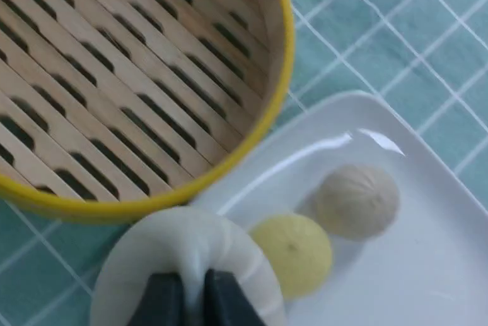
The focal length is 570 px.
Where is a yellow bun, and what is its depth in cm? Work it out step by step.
Location: (289, 236)
Opposite edges: (278, 215), (317, 288)
Size in pixels = sqrt((317 - 278)^2 + (288 - 215)^2) = 83 px
Physical size ≈ 4.8 cm
Depth = focal length * physical size / size in pixels = 570 * 4.8 / 83 = 33.0 cm
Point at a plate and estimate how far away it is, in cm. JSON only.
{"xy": [435, 309], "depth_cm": 38.6}
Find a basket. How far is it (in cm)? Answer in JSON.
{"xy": [99, 40], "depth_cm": 36.4}
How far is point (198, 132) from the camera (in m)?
0.360
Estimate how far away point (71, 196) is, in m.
0.340
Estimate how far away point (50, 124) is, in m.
0.348
